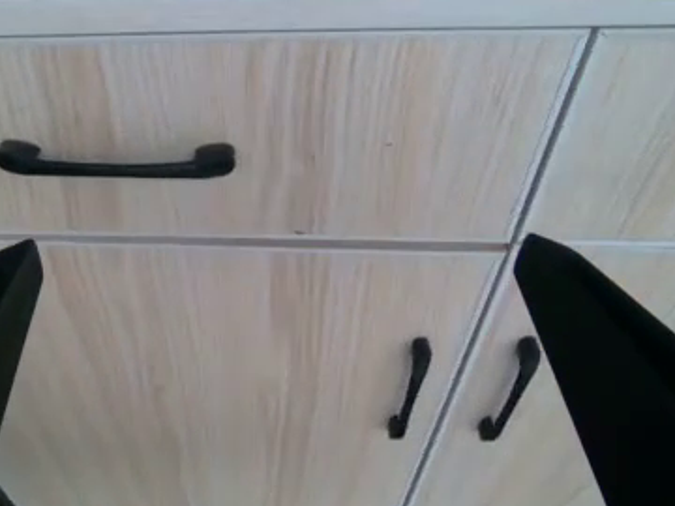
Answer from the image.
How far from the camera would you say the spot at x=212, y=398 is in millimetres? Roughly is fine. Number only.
524

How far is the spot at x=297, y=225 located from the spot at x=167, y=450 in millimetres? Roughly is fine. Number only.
334

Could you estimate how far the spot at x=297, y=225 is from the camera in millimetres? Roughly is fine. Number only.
385

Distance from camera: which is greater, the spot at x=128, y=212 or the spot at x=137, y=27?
spot at x=128, y=212

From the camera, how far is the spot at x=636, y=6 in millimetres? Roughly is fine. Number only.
308

